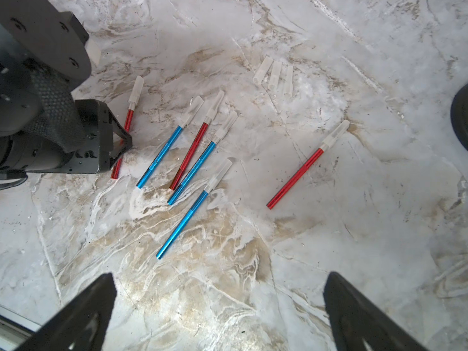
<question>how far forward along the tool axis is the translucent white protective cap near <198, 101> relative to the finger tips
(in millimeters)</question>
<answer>242 millimeters</answer>
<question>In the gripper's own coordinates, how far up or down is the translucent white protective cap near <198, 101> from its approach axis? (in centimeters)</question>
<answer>up by 2.4 centimeters</answer>
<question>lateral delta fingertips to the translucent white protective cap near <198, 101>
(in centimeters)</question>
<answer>left by 3.4 centimeters</answer>
